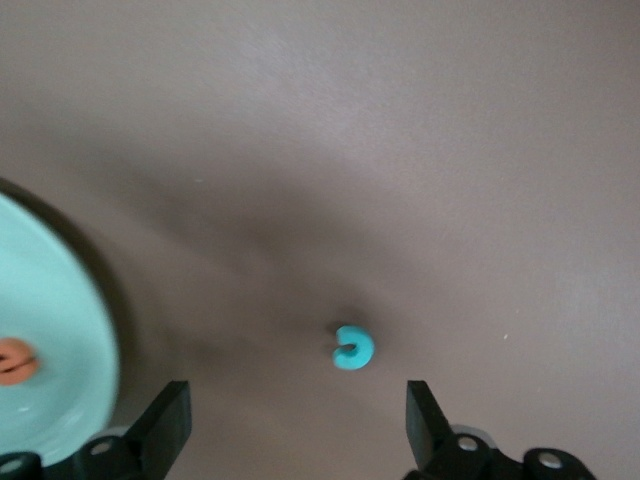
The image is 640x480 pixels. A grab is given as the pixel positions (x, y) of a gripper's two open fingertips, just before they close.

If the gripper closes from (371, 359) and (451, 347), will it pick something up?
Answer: No

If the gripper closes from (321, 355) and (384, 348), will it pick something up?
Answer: Yes

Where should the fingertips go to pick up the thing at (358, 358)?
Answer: [[343, 391], [362, 298]]

